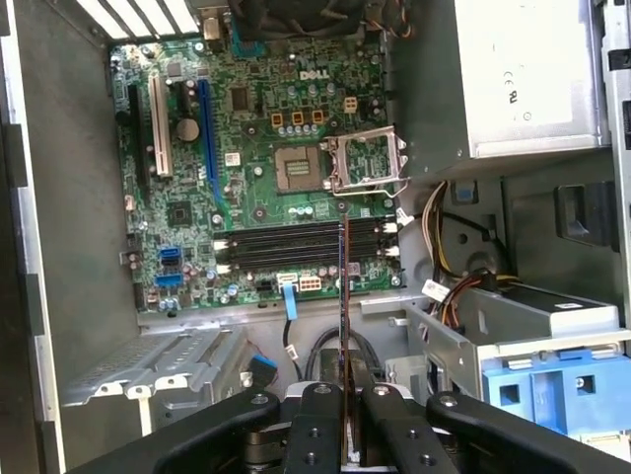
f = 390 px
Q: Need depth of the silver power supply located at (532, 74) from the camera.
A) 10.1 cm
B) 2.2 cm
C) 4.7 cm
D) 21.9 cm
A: D) 21.9 cm
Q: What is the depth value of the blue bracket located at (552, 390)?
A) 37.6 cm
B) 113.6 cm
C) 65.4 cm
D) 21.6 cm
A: D) 21.6 cm
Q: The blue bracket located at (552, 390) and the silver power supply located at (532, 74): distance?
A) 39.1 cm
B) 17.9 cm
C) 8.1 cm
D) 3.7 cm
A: B) 17.9 cm
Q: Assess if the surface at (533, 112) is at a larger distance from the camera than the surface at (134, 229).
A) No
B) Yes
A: A) No
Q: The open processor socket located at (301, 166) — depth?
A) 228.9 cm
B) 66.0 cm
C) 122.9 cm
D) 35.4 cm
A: D) 35.4 cm
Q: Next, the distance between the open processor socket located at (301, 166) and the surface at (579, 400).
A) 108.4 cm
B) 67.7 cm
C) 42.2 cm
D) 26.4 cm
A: D) 26.4 cm
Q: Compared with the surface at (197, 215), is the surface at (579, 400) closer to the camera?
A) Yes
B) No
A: A) Yes
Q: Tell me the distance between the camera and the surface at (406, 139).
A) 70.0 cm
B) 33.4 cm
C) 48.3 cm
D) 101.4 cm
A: B) 33.4 cm
